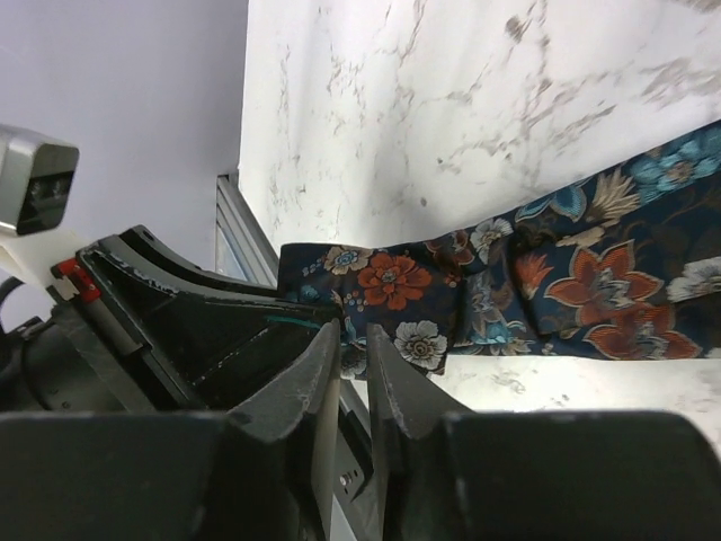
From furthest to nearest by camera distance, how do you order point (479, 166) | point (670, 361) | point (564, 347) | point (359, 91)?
point (359, 91) > point (479, 166) > point (564, 347) > point (670, 361)

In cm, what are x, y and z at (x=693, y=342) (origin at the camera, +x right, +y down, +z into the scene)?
(10.3, 2.2, 13.4)

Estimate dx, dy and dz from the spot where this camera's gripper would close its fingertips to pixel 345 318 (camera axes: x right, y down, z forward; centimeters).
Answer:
(-0.4, 0.2, 6.7)

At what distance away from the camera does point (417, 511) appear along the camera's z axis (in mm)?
56

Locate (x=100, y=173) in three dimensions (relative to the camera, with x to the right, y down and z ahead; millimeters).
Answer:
(-294, -112, 498)

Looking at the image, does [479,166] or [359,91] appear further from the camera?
[359,91]

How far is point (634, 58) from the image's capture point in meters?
0.141

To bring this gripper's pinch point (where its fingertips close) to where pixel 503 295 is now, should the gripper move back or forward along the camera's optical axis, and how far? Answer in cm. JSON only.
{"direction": "forward", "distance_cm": 4.0}

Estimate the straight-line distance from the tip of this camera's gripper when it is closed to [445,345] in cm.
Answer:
7.1

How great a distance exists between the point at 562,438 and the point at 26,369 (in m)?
0.237

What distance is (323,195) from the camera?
0.342m

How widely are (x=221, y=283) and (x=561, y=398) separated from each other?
0.175 meters

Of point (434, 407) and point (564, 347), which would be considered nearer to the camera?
point (434, 407)

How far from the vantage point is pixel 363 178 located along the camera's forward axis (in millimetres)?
290

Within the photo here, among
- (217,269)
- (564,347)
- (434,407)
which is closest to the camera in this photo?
(434,407)

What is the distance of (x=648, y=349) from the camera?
14.7 cm

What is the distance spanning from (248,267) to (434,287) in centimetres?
37.7

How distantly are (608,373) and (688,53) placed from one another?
0.112 m

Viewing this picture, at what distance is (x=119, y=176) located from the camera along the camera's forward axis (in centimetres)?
51.4

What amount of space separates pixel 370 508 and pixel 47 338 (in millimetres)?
285

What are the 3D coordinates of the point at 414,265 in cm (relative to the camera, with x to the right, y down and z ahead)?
(2.7, -0.3, 21.2)

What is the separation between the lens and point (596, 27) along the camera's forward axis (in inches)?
5.83

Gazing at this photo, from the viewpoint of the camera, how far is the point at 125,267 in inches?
7.36

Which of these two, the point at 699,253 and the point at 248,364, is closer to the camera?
the point at 699,253

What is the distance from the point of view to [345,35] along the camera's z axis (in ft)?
0.898

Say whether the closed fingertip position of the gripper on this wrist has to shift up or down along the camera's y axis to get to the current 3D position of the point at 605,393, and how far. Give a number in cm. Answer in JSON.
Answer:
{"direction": "down", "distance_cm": 2.8}

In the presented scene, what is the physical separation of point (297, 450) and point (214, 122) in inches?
21.20
